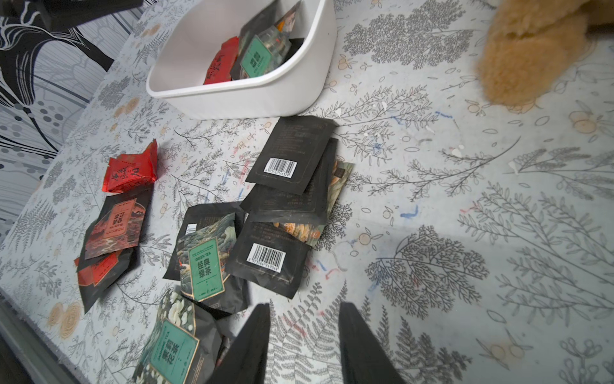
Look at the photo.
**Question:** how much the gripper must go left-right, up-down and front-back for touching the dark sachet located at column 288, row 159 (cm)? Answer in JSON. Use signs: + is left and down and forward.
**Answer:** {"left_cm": 1.7, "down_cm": -1.9, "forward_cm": 14.2}

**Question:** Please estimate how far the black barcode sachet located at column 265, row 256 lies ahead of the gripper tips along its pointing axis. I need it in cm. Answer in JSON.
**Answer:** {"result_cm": 8.5}

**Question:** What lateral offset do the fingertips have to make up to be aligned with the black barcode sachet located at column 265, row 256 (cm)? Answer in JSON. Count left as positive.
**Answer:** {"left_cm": 3.6}

